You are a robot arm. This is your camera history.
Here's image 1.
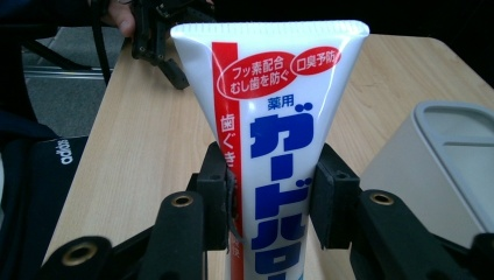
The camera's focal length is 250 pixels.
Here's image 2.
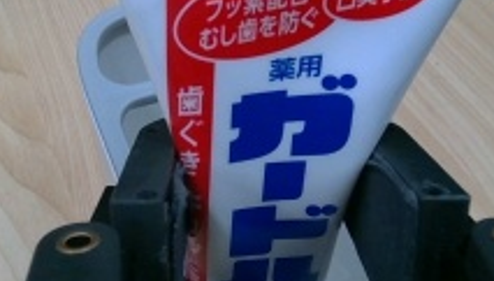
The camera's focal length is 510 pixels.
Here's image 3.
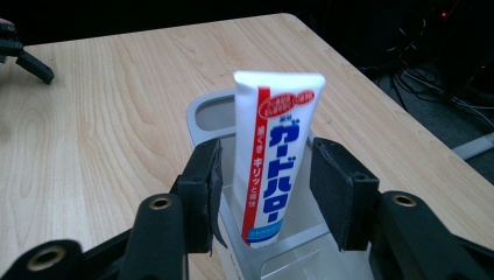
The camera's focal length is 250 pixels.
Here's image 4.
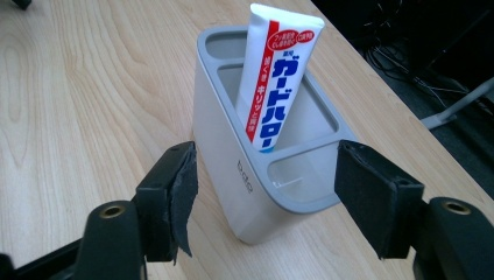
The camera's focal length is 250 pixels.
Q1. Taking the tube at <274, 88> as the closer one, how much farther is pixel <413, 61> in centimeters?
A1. Looks like 140.0 centimetres.

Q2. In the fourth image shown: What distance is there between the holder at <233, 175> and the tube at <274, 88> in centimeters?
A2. About 6.7 centimetres.

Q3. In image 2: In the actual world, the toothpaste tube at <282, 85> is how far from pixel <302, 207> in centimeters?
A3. About 2.5 centimetres, straight-line.

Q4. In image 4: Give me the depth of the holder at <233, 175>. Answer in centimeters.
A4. I'd estimate 17.4 centimetres.

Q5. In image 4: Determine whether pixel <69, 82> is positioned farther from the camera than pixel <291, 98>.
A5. yes

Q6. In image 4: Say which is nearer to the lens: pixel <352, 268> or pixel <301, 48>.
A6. That would be pixel <301, 48>.

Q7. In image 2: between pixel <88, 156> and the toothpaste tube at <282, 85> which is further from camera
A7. pixel <88, 156>

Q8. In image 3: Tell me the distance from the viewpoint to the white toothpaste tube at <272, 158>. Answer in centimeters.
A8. The white toothpaste tube at <272, 158> sits about 15.6 centimetres away.

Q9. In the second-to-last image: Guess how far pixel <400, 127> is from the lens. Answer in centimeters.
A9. It's 34.7 centimetres away.

